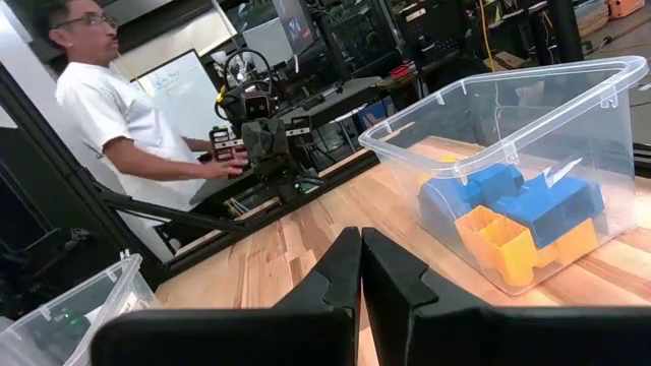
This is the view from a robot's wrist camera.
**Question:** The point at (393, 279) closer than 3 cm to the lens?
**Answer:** no

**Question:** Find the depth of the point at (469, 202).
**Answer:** about 26.7 cm

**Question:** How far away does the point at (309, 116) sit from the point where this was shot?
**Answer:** about 60.8 cm

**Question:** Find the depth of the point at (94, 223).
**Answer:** about 68.6 cm

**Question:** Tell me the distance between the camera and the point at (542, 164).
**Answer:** about 25.1 cm

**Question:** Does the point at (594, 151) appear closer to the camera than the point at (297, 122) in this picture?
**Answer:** yes

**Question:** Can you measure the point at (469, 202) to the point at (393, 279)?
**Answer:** about 22.1 cm

